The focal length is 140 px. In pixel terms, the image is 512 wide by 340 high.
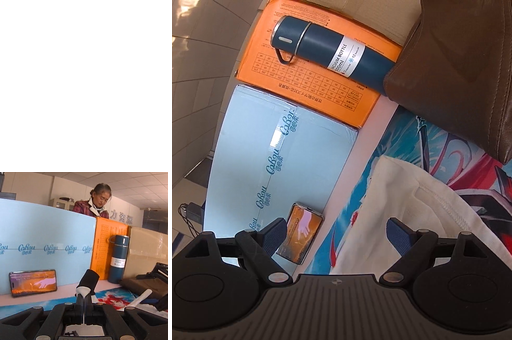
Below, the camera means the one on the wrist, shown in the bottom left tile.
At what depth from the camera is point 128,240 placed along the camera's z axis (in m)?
0.623

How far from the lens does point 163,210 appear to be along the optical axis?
5153 millimetres

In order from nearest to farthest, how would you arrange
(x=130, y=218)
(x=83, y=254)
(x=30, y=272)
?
(x=30, y=272)
(x=83, y=254)
(x=130, y=218)

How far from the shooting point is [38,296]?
0.410 metres

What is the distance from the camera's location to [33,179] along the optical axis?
3.560m

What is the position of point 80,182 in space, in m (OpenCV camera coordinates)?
(-0.121, -2.383, 4.222)

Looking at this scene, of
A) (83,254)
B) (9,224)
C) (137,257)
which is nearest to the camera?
(9,224)

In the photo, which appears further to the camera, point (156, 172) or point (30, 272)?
point (156, 172)

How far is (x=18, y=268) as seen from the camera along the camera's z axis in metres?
0.394

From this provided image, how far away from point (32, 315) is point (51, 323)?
0.017 meters

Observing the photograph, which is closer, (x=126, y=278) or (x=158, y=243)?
(x=126, y=278)

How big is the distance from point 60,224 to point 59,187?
4116mm

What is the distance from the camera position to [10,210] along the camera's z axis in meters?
0.346

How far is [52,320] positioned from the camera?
0.251 feet

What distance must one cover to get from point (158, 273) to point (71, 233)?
325 mm

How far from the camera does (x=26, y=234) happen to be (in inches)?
15.53

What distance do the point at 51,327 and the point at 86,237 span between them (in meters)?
0.518

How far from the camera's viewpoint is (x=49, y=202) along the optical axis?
395.9 centimetres

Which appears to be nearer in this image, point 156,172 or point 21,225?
point 21,225

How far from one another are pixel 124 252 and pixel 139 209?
6.040 meters

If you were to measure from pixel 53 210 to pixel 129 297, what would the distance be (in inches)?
15.69

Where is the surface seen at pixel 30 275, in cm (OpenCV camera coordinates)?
(-16.5, 5.7, 41.4)

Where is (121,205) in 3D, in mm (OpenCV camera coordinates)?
(1503, -2058, 5374)
